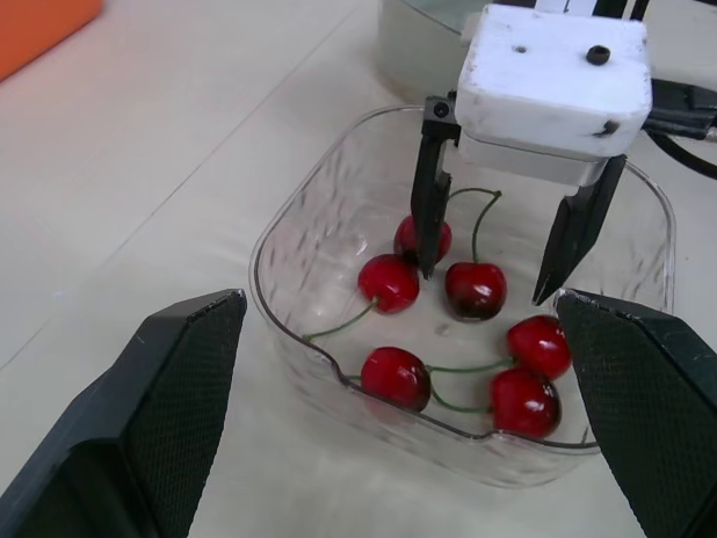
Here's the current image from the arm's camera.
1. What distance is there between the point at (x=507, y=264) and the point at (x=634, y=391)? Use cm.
~19.8 cm
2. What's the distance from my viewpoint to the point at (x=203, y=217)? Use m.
~0.290 m
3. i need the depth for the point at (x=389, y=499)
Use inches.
~7.6 in
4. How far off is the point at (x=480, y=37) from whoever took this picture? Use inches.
~4.8 in
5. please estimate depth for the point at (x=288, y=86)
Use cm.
~37.9 cm
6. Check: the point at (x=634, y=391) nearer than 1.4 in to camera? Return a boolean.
false
